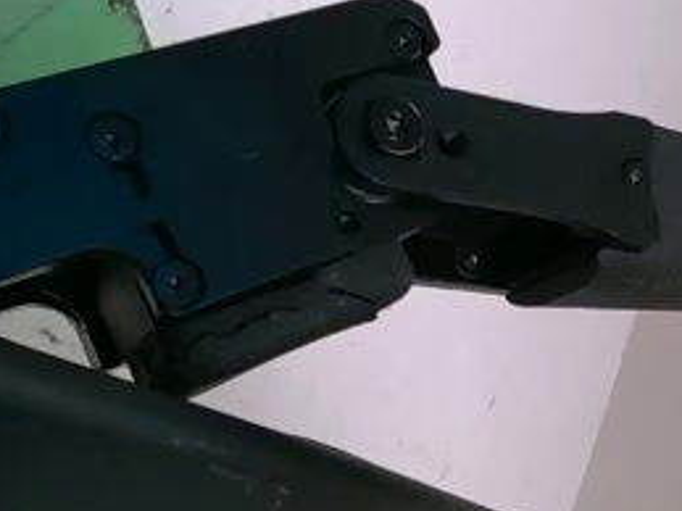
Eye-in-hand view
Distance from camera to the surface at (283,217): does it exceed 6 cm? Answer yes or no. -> Yes.
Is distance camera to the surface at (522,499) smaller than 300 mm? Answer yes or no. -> No.
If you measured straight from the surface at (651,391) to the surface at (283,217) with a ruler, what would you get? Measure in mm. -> 777 mm.
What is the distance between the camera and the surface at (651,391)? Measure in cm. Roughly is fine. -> 81 cm.
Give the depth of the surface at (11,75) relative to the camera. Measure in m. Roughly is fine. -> 0.19 m.
